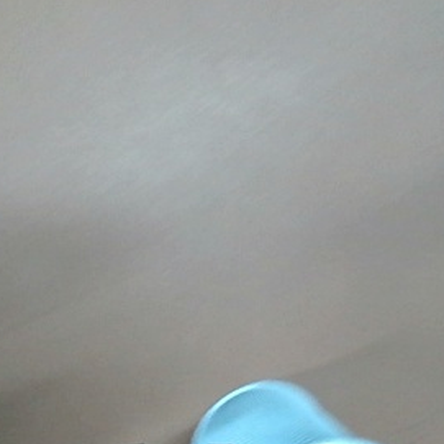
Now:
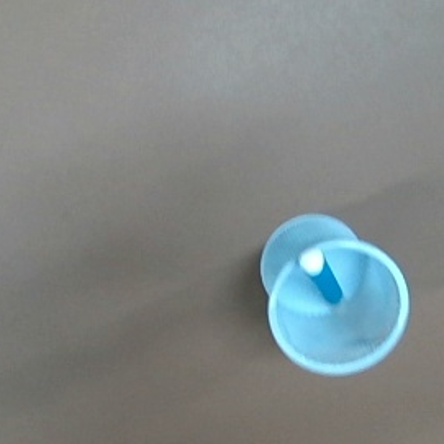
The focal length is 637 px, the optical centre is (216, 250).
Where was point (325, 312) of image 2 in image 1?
out of view
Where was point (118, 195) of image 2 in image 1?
out of view
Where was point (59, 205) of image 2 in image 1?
out of view
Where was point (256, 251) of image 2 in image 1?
[187, 430]
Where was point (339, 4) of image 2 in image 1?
[315, 119]
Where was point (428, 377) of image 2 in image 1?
out of view
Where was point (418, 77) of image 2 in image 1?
[401, 218]
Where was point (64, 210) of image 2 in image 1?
out of view
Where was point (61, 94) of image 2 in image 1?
out of view
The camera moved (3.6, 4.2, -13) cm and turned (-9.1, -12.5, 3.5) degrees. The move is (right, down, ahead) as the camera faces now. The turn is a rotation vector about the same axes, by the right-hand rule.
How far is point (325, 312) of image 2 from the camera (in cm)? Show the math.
Same point in image 1: out of view, so can't triangulate
Estimated depth ≈ 49.9 cm
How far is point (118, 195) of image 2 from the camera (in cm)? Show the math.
Same point in image 1: out of view, so can't triangulate
Estimated depth ≈ 48.9 cm
